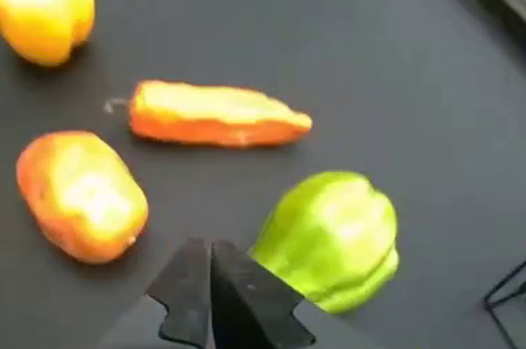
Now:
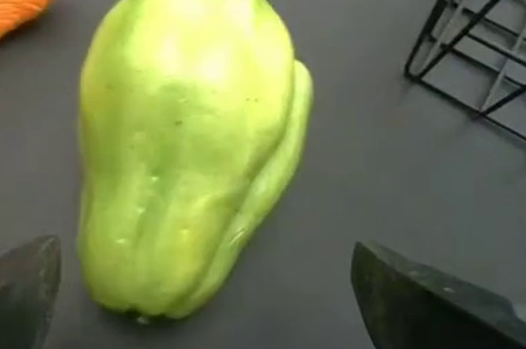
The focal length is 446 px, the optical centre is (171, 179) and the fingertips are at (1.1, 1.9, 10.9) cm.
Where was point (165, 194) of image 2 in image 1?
[289, 272]
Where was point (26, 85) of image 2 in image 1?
[252, 177]
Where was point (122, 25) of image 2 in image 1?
[313, 188]
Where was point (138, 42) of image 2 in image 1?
[316, 201]
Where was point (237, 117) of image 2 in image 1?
[341, 260]
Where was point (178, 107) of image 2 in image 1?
[316, 240]
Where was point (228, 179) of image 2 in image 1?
[320, 284]
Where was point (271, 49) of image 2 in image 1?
[383, 236]
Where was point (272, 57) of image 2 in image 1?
[381, 241]
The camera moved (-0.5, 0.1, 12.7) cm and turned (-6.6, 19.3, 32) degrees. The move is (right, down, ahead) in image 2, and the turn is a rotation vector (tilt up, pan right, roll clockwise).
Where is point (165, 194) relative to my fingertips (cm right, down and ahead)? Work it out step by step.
In image 1: (289, 272)
Lens distortion: small
With the camera's turn undone = (289, 272) rotated by (6.6, -19.3, -32) degrees = (159, 186)
Disparity in y = 186 - 194 = -8 px, too small to triangulate
Depth ≈ 11.3 cm
Right of the camera = (x - centre x) * depth / focal length = (165 - 171) * 11.3 / 446 = -0.2 cm
Down from the camera = (y - centre y) * depth / focal length = (194 - 179) * 11.3 / 446 = 0.4 cm
From the fingertips = (right, down, depth) - fingertips = (-0.2, 0.4, 11.3) - (1.1, 1.9, 10.9) = (-1.3, -1.5, 0.4) cm
Would closing now pinch that exact spot? maybe
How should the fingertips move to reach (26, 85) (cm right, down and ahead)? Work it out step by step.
In image 1: (252, 177)
Lens distortion: small
With the camera's turn undone = (252, 177) rotated by (6.6, -19.3, -32) degrees = (80, 126)
Disparity in x = 80 - 26 = 54 px
Pixels from centre = 80 - 171 = -91 px
Depth = (focal length * move right - pixels from centre * move ahead) / disparity = (446 * (-0.5) - (-91) * 12.7) / 54 = (-223 - (-1155.7)) / 54 = 932.7 / 54 = 17.3 cm
Right of the camera = (x - centre x) * depth / focal length = (26 - 171) * 17.3 / 446 = -5.6 cm
Down from the camera = (y - centre y) * depth / focal length = (85 - 179) * 17.3 / 446 = -3.6 cm
From the fingertips = (right, down, depth) - fingertips = (-5.6, -3.6, 17.3) - (1.1, 1.9, 10.9) = (-6.7, -5.5, 6.4) cm
Would closing now pinch that exact spot? no
